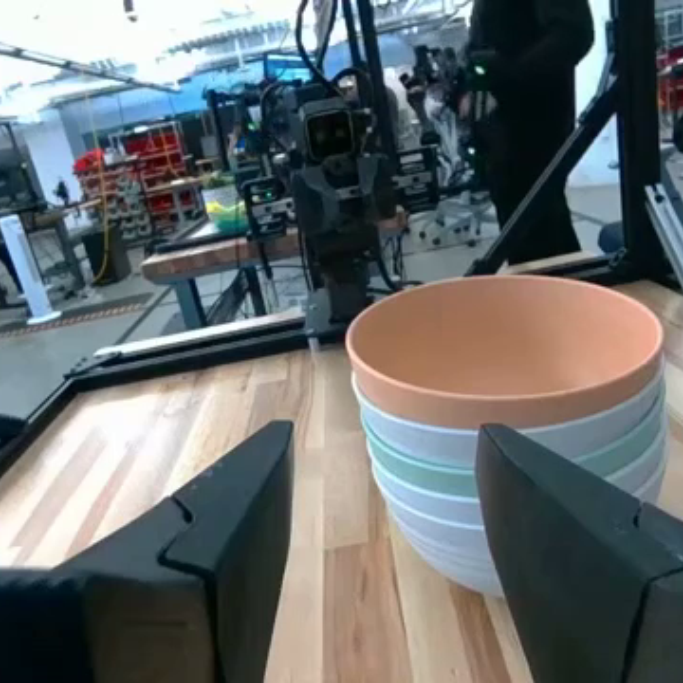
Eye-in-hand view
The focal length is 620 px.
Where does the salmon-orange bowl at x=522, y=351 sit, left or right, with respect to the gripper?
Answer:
right
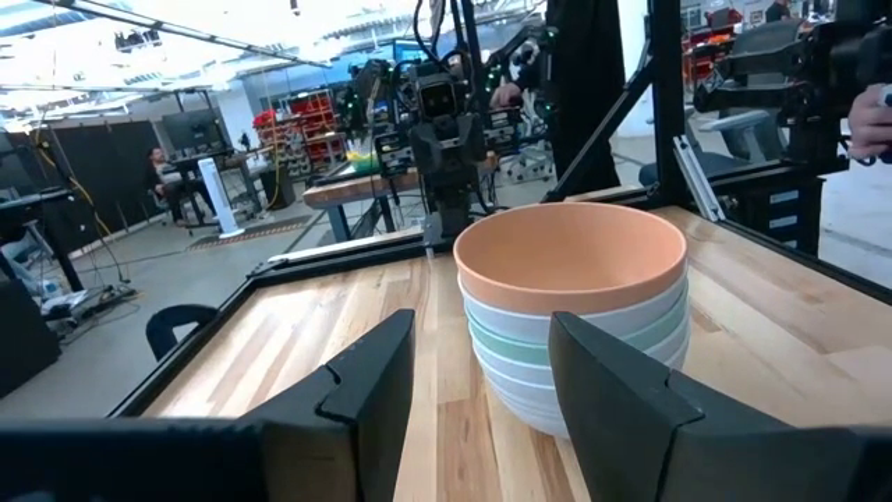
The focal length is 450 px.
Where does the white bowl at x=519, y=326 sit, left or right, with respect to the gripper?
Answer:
right
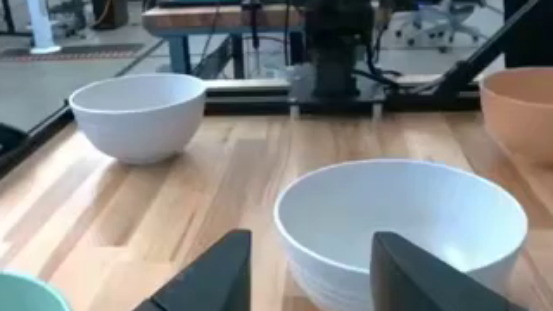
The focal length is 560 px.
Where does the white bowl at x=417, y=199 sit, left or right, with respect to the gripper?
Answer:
right
